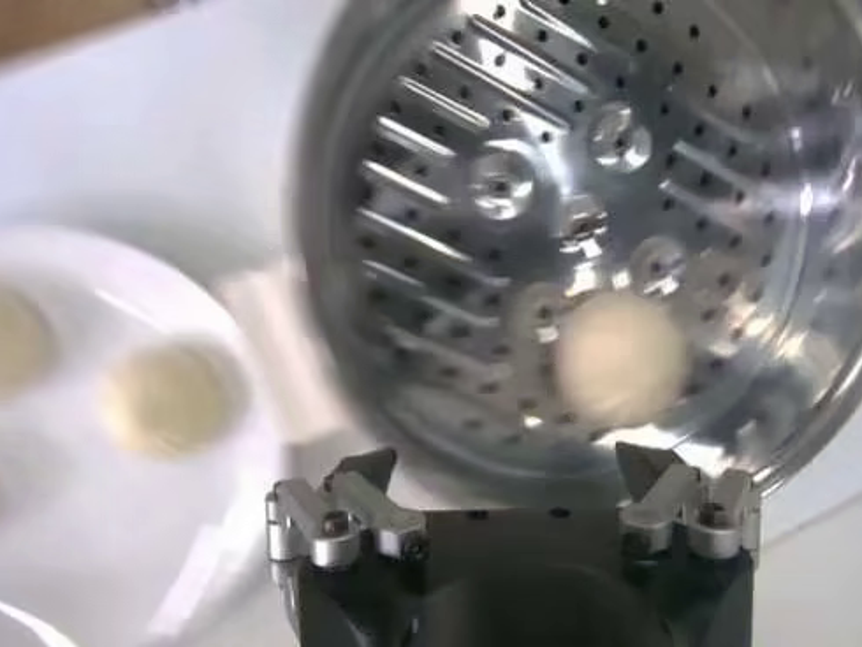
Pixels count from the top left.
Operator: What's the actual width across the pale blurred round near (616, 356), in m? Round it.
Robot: about 0.07 m
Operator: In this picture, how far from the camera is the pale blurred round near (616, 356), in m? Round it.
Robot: about 0.29 m
